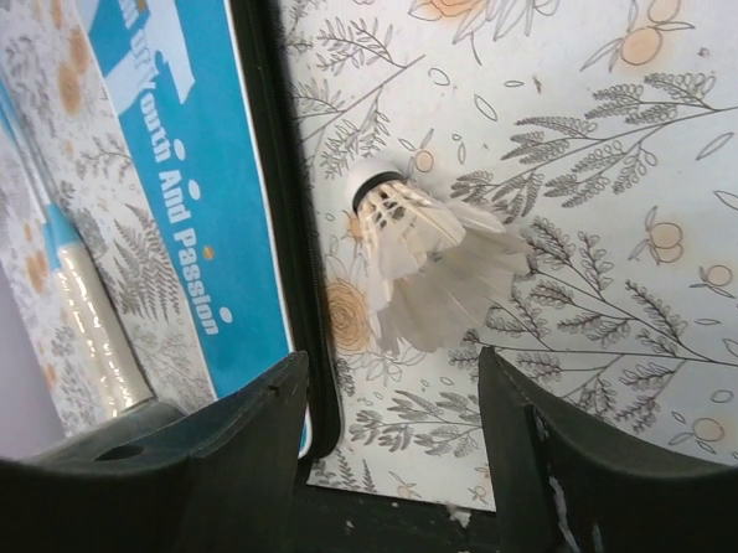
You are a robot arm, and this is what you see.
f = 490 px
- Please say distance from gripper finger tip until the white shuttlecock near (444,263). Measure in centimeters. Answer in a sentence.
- From the fingertips, the distance to the white shuttlecock near (444,263) comes to 7.7cm.
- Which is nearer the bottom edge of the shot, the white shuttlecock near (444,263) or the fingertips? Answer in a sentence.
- The fingertips are nearer the bottom of the shot than the white shuttlecock near (444,263).
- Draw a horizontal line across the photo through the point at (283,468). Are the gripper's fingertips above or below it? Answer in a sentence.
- In the photo, the gripper's fingertips are above the point at (283,468).
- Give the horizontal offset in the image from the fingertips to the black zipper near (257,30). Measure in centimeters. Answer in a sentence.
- The arm's lateral step to align the jaws with the black zipper near (257,30) is 6.5cm left.
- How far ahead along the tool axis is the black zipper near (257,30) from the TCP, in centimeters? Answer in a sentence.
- The along-axis distance from the fingertips to the black zipper near (257,30) works out to 16.2cm.
